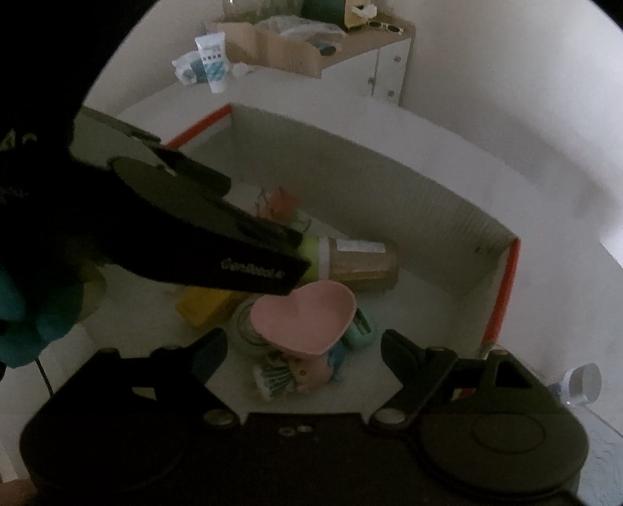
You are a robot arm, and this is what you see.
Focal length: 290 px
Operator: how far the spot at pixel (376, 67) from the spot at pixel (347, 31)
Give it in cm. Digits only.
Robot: 14.8
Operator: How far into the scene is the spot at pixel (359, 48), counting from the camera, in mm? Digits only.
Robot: 565
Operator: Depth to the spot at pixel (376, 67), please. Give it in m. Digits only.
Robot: 0.659
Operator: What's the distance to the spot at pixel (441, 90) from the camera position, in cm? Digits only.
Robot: 84.4
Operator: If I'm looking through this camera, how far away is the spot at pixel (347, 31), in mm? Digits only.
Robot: 629
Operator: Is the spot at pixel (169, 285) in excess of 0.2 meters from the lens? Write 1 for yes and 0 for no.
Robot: 1
